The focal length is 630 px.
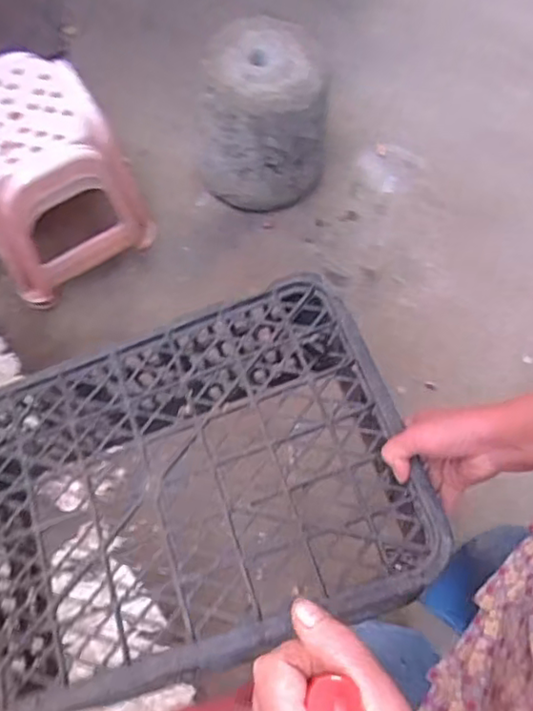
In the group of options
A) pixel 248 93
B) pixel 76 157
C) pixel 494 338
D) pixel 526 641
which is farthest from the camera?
pixel 494 338

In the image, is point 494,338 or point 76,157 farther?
point 494,338

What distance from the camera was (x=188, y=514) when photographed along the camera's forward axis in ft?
1.895

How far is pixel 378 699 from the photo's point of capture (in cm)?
27.6

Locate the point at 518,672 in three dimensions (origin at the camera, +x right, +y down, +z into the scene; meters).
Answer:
(0.232, 0.295, 0.584)

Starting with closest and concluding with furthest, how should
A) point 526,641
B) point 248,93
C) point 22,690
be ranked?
1. point 22,690
2. point 526,641
3. point 248,93

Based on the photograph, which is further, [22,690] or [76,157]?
[76,157]

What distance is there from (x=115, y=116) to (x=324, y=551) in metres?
1.420

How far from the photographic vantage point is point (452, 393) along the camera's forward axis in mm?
1370

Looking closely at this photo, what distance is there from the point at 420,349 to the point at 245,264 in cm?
43.4

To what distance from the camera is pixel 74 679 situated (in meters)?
0.528

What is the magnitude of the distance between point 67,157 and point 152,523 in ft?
2.530

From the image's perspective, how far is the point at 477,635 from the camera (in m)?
0.695

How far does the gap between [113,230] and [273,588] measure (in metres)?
0.939

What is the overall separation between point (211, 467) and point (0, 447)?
230 mm

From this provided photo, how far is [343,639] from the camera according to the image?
0.948ft

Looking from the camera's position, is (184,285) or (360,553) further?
(184,285)

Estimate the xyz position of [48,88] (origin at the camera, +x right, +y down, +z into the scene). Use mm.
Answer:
(-397, -481, 1135)

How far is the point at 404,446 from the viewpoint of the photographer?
0.548 m

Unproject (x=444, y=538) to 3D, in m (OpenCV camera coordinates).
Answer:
(0.151, 0.158, 0.542)

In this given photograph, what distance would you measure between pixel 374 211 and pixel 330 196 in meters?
0.108

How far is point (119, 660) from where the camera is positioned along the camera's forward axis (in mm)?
525

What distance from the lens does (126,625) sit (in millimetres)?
540
